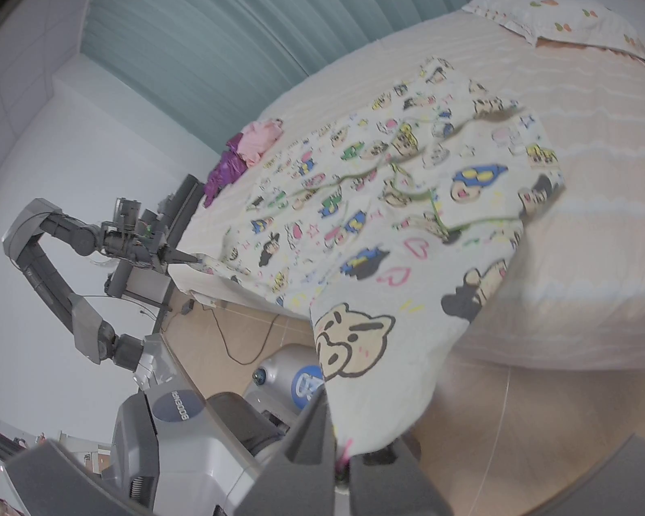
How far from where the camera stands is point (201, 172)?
7.880ft

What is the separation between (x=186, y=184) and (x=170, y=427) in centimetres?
274.7

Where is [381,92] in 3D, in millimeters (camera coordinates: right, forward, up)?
(133, 415, 394)

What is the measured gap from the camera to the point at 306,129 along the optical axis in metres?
0.570

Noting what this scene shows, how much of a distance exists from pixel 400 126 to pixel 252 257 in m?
0.341

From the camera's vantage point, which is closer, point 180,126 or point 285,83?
point 285,83

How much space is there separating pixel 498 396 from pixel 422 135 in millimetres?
569

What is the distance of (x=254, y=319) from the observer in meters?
1.035

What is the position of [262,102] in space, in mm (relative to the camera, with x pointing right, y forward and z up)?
(-568, 1674, 1439)

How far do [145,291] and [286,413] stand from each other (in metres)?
2.638

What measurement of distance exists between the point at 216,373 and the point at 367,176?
126.7cm

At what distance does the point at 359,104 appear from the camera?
0.447 meters

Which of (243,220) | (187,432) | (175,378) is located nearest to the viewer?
(187,432)

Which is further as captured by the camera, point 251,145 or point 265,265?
point 251,145

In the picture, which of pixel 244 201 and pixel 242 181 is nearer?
pixel 244 201

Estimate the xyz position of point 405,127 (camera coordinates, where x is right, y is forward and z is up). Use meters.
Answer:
(0.113, 0.256, 0.184)

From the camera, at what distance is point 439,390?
0.429m

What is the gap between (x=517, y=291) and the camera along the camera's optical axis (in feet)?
0.434

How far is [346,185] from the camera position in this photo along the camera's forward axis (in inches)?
12.20

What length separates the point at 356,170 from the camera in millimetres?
310

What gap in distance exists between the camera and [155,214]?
76.64 inches

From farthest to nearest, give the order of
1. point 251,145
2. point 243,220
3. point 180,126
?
1. point 180,126
2. point 251,145
3. point 243,220

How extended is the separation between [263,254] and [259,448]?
31.0 cm
